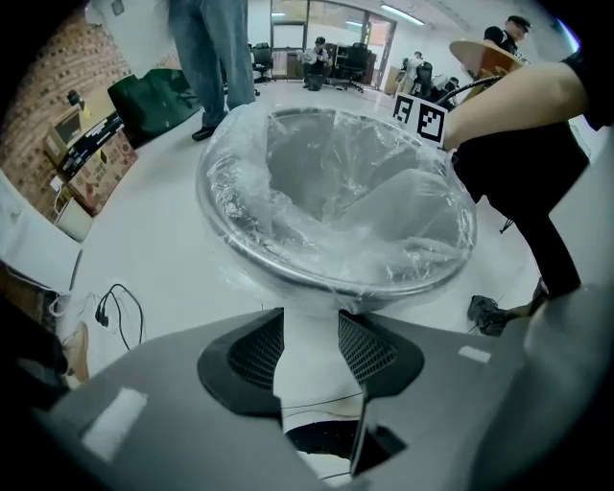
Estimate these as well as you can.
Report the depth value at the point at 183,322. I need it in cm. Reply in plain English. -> The estimated depth of the point at 183,322 from the camera is 26.3 cm.
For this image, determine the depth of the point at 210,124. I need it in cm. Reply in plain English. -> Looking through the camera, the point at 210,124 is about 66.7 cm away.
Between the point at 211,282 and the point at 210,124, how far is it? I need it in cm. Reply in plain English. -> The vector from the point at 210,124 to the point at 211,282 has a length of 100.3 cm.
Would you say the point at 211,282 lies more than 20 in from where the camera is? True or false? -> False
